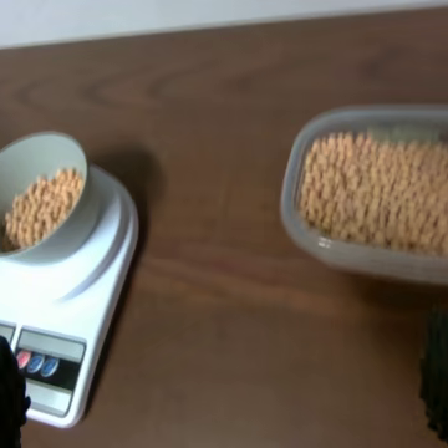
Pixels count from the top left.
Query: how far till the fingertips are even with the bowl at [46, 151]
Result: About 288 millimeters.
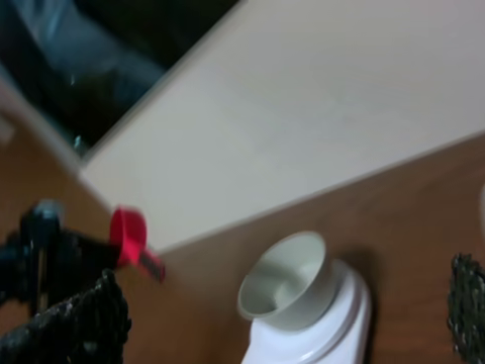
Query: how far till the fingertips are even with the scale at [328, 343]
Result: About 155 millimeters.
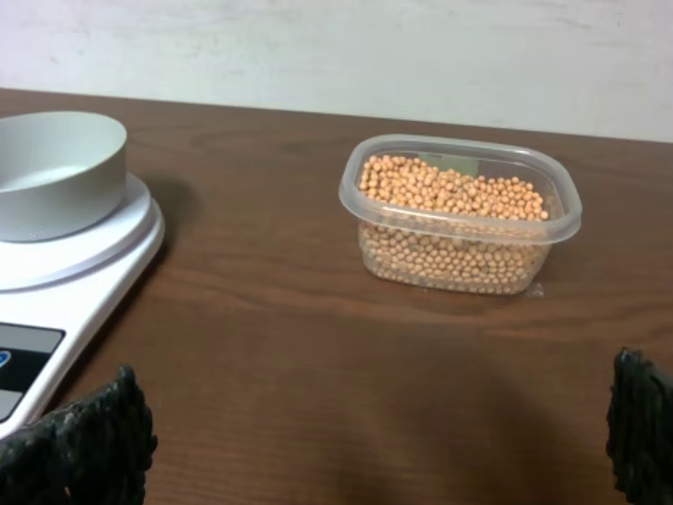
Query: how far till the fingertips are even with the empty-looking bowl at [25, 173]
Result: About 269 millimeters.
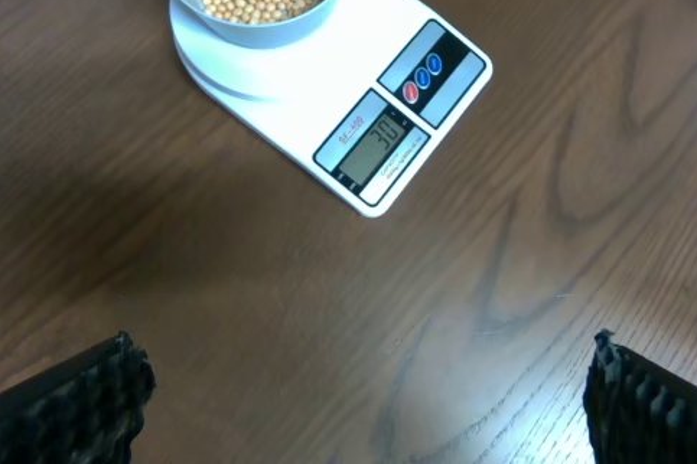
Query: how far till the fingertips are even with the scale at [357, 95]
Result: About 260 millimeters.
